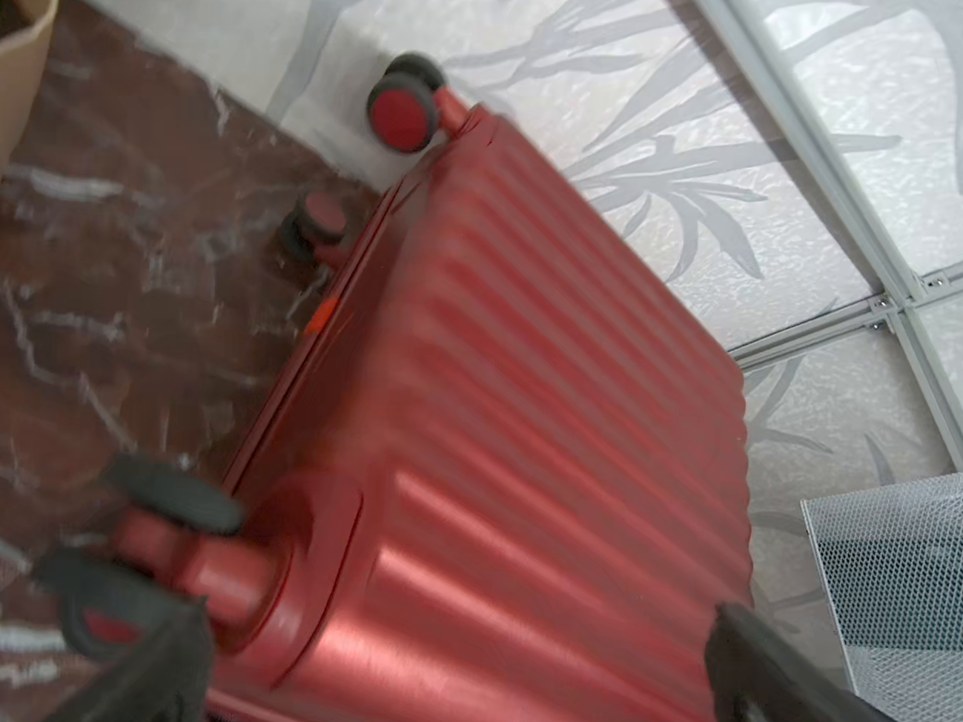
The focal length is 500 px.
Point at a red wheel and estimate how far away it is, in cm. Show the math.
Position in the image: (402, 112)
Edge pixels: (370, 95), (437, 129)
Size in pixels = sqrt((437 - 370)^2 + (129 - 95)^2) = 75 px
Physical size: about 5.3 cm
Distance = focal length * physical size / size in pixels = 500 * 5.3 / 75 = 35.3 cm
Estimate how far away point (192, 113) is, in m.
0.49
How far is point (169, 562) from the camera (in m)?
0.18
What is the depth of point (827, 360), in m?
0.80
